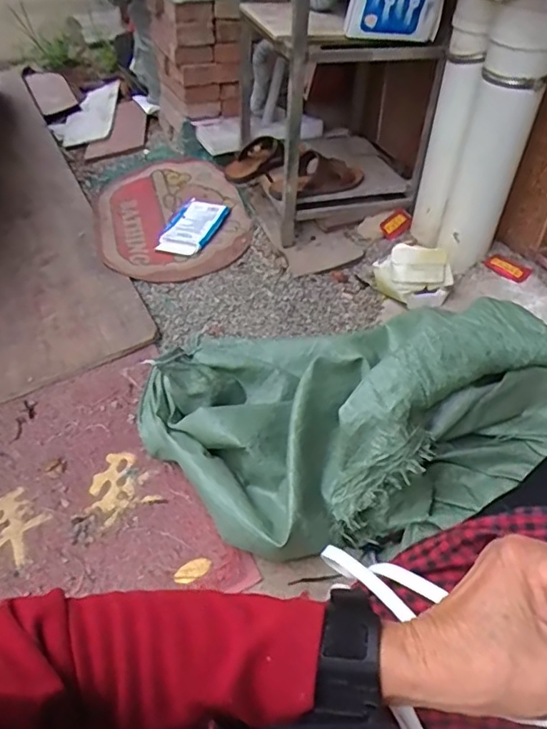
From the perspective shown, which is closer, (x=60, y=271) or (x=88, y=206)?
(x=60, y=271)

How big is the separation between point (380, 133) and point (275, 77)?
0.334 m

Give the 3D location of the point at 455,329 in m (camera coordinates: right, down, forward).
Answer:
(0.266, -0.051, 0.814)

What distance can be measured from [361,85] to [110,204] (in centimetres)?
74.0

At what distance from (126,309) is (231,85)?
0.814 meters

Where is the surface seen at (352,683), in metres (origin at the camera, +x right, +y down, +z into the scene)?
(0.040, 0.162, 0.282)

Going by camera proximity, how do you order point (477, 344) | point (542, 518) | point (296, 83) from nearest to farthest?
point (542, 518) < point (477, 344) < point (296, 83)

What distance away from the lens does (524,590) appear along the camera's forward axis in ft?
0.918

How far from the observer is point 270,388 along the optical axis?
3.048 feet

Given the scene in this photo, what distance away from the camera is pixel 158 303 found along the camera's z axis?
1210 millimetres

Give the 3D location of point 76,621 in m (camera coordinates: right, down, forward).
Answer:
(-0.108, 0.141, 0.304)

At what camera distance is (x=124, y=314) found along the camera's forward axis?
3.845 ft

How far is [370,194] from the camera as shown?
1.360 metres

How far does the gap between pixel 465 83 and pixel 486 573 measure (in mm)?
986

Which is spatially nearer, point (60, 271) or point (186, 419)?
point (186, 419)

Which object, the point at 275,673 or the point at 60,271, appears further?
the point at 60,271

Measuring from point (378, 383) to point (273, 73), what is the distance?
107.9 cm

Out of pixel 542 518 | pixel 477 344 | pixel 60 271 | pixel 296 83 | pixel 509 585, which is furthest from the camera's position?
pixel 60 271

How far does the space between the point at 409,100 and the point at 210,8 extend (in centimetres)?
57.8

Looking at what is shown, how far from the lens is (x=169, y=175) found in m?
1.573

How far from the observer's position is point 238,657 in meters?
0.289

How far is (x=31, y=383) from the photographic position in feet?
3.426

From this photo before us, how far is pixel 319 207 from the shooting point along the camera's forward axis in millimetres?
1340
